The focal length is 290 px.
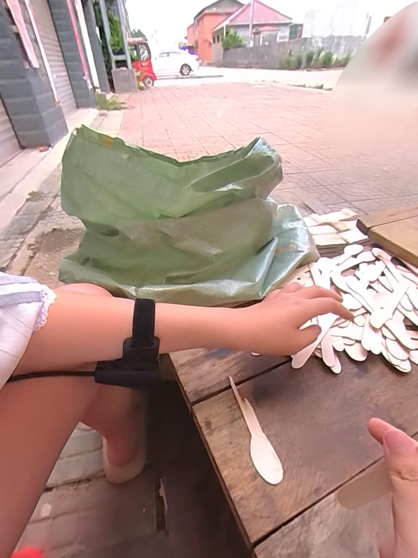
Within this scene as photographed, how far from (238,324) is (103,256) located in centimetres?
28.4

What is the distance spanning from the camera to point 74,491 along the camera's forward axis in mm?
614

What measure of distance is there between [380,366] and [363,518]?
17.8 centimetres

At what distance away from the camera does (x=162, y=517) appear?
57.0 cm

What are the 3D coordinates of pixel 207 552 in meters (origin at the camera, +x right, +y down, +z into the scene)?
(-0.003, 0.504, 0.527)

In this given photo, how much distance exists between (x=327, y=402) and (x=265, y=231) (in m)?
0.312

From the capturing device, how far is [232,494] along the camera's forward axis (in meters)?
0.264

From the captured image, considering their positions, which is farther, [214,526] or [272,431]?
[214,526]

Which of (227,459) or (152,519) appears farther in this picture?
(152,519)

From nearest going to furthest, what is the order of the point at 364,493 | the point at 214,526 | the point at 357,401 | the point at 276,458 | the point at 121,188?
the point at 364,493, the point at 276,458, the point at 357,401, the point at 121,188, the point at 214,526

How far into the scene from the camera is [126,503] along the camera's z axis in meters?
0.592

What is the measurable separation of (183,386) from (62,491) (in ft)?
1.629

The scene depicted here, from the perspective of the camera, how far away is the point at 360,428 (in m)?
0.311

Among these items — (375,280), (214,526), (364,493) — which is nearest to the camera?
(364,493)

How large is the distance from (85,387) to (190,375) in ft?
0.413

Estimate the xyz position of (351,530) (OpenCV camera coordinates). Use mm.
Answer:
(120, 212, 242)

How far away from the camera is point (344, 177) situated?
2.166m

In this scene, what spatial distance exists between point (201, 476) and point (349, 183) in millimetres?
2097

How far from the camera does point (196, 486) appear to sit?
2.029 feet

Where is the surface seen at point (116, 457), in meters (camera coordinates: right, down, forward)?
(-0.191, 0.367, 0.588)

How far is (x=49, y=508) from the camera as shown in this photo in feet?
1.939

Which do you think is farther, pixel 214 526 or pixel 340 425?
pixel 214 526

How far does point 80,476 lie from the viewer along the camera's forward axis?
636mm
